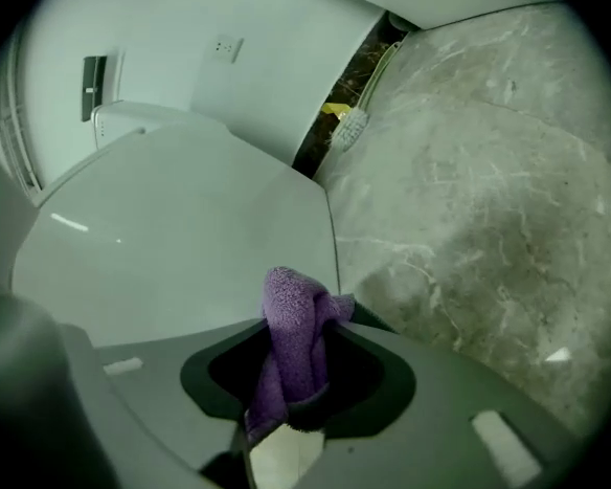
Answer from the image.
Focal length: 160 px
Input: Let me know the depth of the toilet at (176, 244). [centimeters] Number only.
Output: 14
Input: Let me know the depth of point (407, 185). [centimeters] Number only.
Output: 17
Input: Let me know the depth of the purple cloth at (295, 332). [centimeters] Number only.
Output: 8
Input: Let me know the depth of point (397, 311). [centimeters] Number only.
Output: 13
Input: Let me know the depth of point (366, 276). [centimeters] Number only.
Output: 19
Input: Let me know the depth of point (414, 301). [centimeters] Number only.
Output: 12
